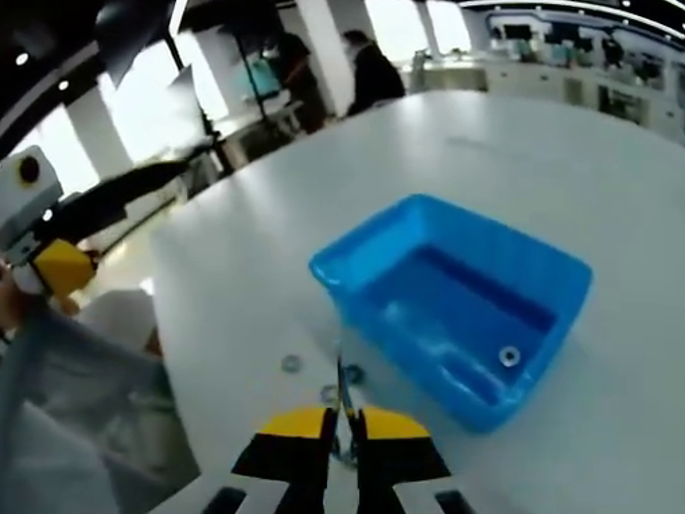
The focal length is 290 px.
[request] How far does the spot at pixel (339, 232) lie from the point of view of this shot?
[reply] Around 33.6 cm.
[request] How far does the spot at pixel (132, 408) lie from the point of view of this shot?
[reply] Around 18.0 cm.
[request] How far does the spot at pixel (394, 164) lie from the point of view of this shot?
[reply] Around 45.3 cm.
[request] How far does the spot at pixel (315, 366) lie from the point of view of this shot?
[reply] Around 20.2 cm.
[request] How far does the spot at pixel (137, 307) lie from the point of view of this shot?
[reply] Around 69.7 cm.
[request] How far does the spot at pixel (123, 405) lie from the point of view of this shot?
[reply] Around 17.4 cm.
